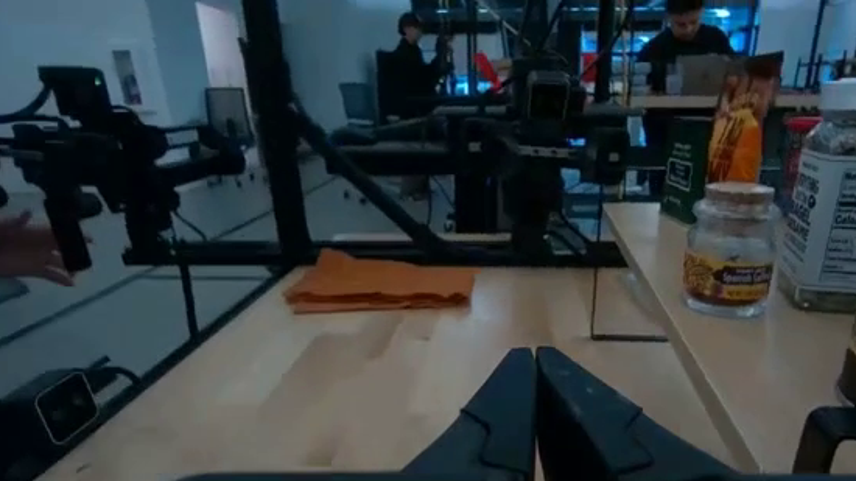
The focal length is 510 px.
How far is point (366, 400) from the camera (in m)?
0.439
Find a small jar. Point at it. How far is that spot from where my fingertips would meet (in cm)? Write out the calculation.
Where the fingertips would meet: at (535, 368), depth: about 10.9 cm
Small jar: at (727, 265), depth: about 23.9 cm
Ahead = object depth - fingertip depth = 23.9 - 10.9 = 13.0 cm
Right of the fingertips: about 10.4 cm
Down from the fingertips: about -2.7 cm
Straight-line distance = sqrt(ahead^2 + right^2 + down^2) = sqrt(13.0^2 + 10.4^2 + (-2.7)^2) = 16.9 cm
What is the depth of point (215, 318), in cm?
61.1
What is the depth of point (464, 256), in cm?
76.6
